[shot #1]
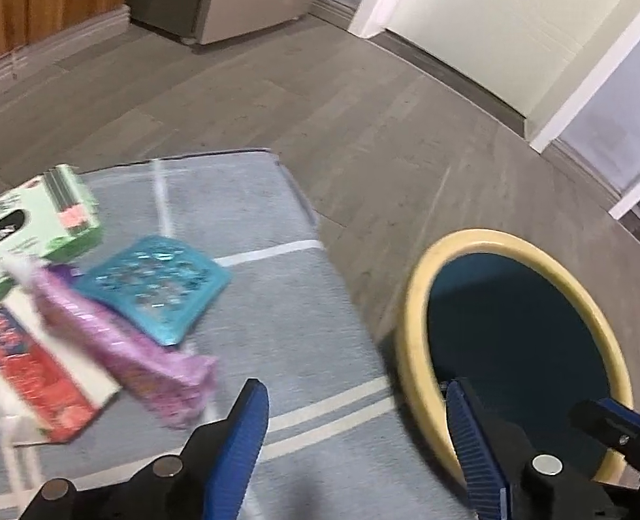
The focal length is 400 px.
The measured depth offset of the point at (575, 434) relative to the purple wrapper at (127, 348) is 14.6cm.
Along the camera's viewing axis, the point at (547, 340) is 38.2cm out.
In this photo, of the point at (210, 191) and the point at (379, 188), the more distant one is the point at (379, 188).
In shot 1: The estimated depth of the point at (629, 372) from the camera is 73.5cm.
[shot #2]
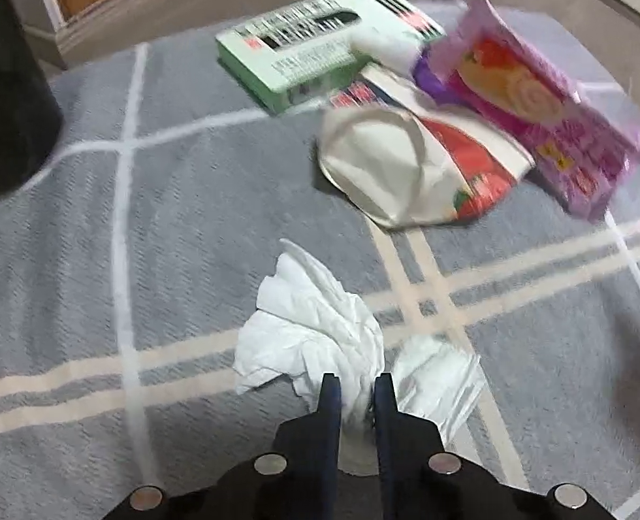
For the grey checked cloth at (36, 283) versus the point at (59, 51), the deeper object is the point at (59, 51).
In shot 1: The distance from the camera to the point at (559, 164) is 121.8cm.
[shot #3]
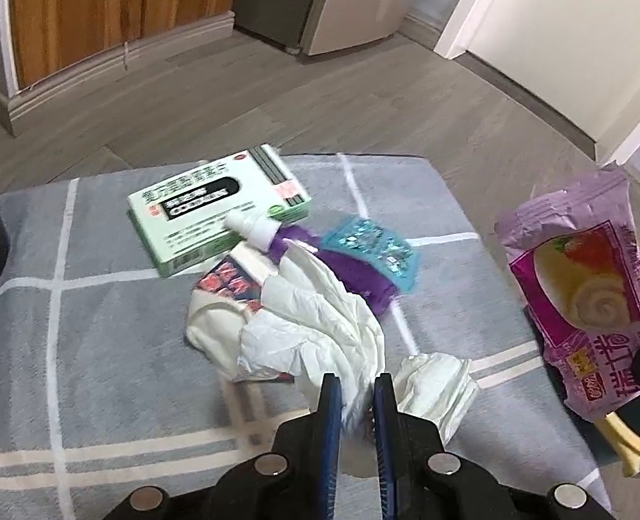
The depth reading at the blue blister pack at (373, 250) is 26.8cm.
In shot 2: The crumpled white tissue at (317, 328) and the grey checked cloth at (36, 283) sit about 13.6cm from each other.
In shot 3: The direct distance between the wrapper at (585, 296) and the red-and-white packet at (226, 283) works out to 20.4cm.
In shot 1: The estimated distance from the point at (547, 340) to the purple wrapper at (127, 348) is 40.2cm.
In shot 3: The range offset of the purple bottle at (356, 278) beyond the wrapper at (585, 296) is 13.8cm.
